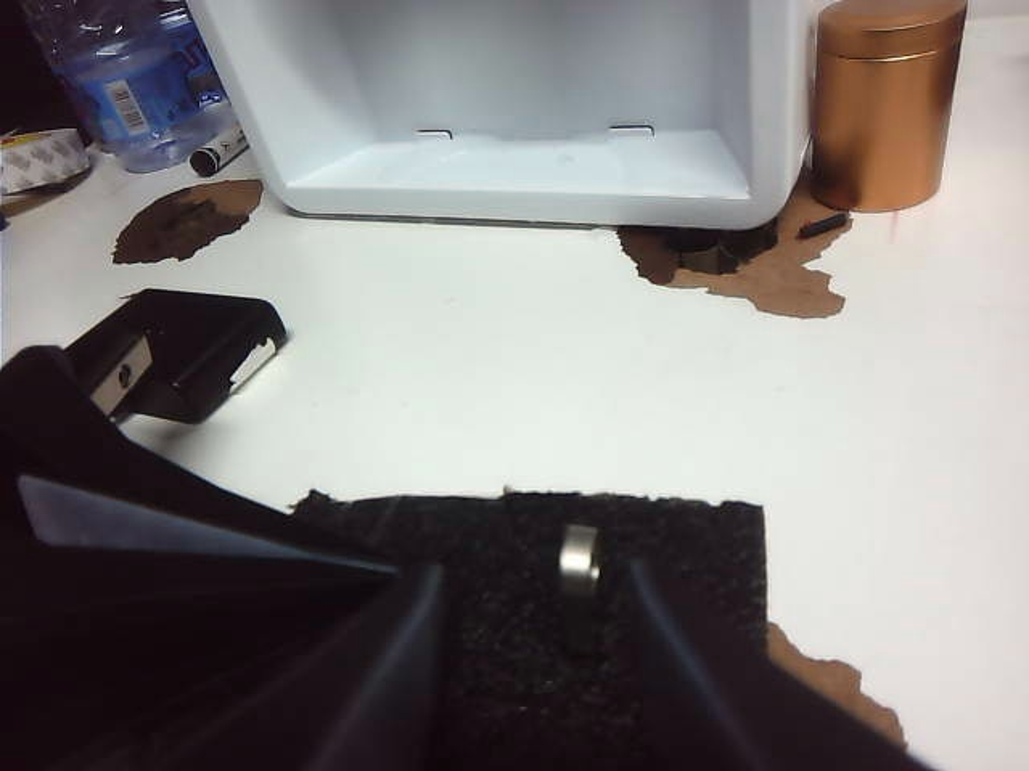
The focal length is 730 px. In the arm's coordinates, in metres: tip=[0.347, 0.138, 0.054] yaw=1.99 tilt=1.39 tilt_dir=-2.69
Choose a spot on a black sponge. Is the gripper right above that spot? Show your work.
Black sponge: at (531, 627)
Spot straight below the gripper: (494, 751)
Gap right in the image ≈ 0.006 m
Gap up in the image ≈ 0.020 m
Image right, in the arm's axes = (cos(yaw), sin(yaw)) = (cos(1.99), sin(1.99)) = (-0.407, 0.913)
Image up, in the arm's axes = (-sin(yaw), cos(yaw)) = (-0.913, -0.407)
Move = gap right * image right + gap up * image up = 0.006 * (-0.407, 0.913) + 0.020 * (-0.913, -0.407) = (-0.021, -0.003) m
New position = tip + move = (0.347, 0.138) + (-0.021, -0.003) = (0.326, 0.135) m
Distance to move = sqrt((-0.021)^2 + (-0.003)^2) = 0.021 m
Lined up (within 0.02 m)? 0.021 >= 0.02, so no
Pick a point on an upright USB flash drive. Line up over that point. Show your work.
Upright USB flash drive: at (579, 559)
Spot straight below the gripper: (494, 751)
Gap right in the image ≈ 0.016 m
Gap up in the image ≈ 0.021 m
Image right, in the arm's axes = (cos(yaw), sin(yaw)) = (cos(1.99), sin(1.99)) = (-0.407, 0.913)
Image up, in the arm's axes = (-sin(yaw), cos(yaw)) = (-0.913, -0.407)
Move = gap right * image right + gap up * image up = 0.016 * (-0.407, 0.913) + 0.021 * (-0.913, -0.407) = (-0.026, 0.006) m
New position = tip + move = (0.347, 0.138) + (-0.026, 0.006) = (0.321, 0.144) m
Distance to move = sqrt((-0.026)^2 + 0.006^2) = 0.027 m
Lined up before moving (within 0.02 m)? 0.027 >= 0.02, so no
